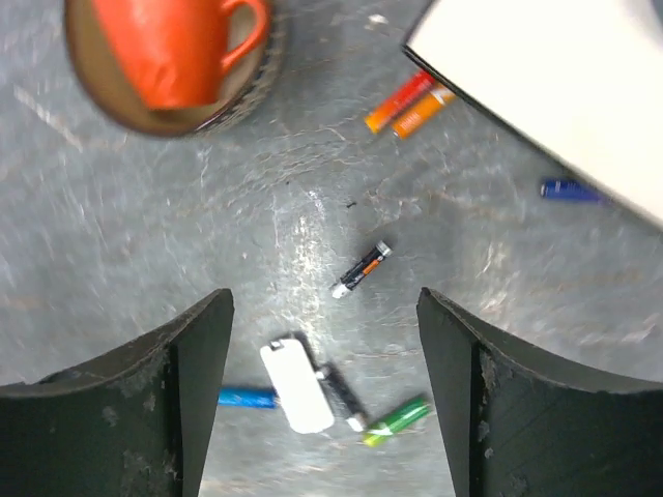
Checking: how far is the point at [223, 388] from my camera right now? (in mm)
260 mm.
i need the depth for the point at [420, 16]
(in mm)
217 mm.
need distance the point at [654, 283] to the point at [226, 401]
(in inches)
9.8 in.
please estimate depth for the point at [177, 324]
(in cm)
10.9 cm.
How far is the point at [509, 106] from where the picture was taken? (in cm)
19.5 cm.
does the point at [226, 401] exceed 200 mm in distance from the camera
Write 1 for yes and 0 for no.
1
